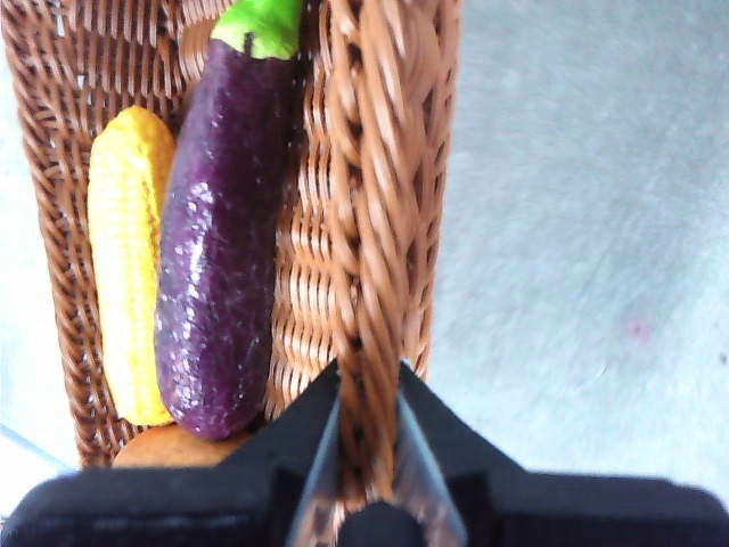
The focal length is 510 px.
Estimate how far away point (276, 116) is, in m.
0.169
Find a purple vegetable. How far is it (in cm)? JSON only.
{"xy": [216, 285], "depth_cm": 17.3}
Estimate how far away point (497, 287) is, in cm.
28.3
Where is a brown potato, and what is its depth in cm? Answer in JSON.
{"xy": [171, 446], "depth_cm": 20.8}
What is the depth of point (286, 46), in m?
0.164
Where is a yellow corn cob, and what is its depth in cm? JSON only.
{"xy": [129, 261], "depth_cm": 20.1}
